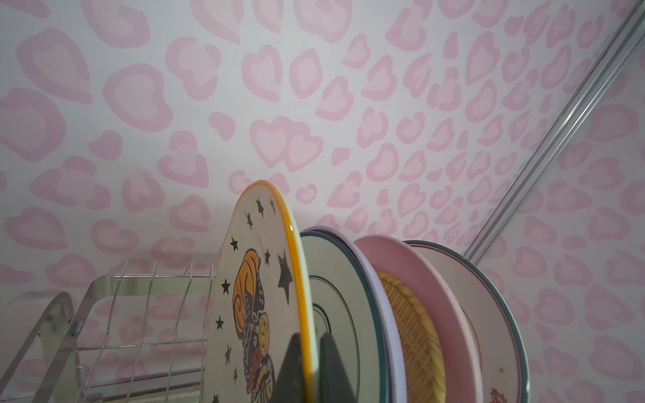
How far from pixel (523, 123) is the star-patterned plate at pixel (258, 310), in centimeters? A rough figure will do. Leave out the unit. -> 67
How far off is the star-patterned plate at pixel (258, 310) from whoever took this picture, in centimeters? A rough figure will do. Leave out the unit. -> 13
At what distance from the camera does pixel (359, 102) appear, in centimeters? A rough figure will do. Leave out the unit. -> 40
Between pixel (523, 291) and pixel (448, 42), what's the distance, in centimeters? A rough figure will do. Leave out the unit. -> 57
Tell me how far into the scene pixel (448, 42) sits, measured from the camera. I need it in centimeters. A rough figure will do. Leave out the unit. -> 42
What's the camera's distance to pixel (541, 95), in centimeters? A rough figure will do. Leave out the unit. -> 54
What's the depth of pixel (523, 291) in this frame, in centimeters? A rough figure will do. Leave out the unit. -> 63
